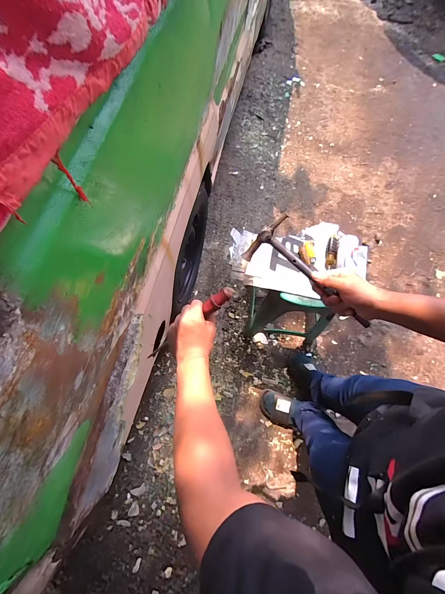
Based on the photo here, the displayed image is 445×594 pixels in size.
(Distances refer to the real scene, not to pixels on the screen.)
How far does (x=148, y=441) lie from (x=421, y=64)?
8.889ft

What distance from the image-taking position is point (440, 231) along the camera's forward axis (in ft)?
4.893

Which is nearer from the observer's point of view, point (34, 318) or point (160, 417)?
point (34, 318)

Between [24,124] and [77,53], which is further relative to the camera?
[77,53]

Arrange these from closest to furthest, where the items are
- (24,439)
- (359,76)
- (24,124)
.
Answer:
(24,124) < (24,439) < (359,76)

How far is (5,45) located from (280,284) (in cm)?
82.9

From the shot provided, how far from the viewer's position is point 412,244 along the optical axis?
1.486 meters

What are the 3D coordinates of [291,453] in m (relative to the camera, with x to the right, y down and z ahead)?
(0.278, 0.631, 1.151)

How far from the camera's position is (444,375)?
1.270m

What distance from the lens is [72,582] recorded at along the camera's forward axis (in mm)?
1016

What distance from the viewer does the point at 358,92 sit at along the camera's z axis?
1.785 metres

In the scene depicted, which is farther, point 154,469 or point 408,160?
point 408,160

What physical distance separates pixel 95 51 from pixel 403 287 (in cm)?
157.4

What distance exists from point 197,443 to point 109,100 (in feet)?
1.340

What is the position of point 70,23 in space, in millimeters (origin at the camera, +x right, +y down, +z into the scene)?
(-119, -215, 225)

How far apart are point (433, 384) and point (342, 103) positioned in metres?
1.661

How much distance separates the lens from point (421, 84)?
1792 mm

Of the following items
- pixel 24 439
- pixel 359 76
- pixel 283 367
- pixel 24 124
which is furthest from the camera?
pixel 359 76

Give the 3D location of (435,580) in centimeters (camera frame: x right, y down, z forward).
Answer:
(11.9, 15.8, 16.0)

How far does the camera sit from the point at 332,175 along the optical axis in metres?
1.598

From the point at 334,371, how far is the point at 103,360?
1146 millimetres

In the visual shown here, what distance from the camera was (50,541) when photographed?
16.57 inches

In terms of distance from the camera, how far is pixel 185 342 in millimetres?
491
